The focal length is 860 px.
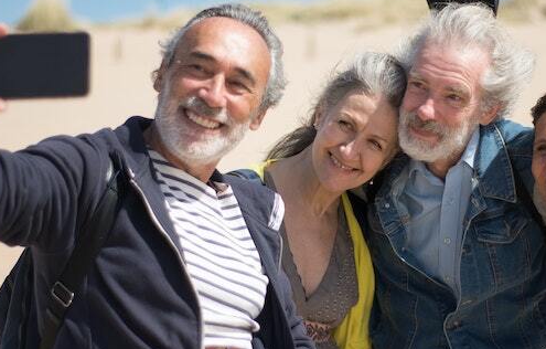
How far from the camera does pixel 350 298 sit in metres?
3.18

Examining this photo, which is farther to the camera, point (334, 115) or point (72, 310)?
point (334, 115)

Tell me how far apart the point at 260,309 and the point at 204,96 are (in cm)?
59

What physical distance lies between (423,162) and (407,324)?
61 cm

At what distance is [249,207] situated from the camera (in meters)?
2.45

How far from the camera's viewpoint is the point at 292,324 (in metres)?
2.42

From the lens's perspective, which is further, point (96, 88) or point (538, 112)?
point (96, 88)

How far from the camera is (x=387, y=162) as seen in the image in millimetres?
3315

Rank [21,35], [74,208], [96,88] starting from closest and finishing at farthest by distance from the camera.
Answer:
[21,35] < [74,208] < [96,88]

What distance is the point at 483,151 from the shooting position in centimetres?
317

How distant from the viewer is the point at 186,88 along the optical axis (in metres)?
2.37

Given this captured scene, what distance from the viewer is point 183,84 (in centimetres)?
238

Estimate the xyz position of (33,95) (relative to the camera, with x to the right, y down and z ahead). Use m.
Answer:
(-0.47, -0.16, 1.75)

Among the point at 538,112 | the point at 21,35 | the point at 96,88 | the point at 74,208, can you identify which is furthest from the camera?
the point at 96,88

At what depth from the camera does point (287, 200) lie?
3.27 meters

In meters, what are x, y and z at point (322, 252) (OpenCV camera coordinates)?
(0.19, 0.29, 3.23)

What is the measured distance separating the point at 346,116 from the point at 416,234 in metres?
0.51

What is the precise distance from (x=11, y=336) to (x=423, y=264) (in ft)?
5.09

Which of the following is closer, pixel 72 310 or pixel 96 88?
pixel 72 310

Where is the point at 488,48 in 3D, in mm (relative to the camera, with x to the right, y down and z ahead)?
(801, -471, 3167)

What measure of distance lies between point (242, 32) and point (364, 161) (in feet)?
2.92

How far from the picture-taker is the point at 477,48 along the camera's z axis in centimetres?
316

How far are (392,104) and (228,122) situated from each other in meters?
1.01
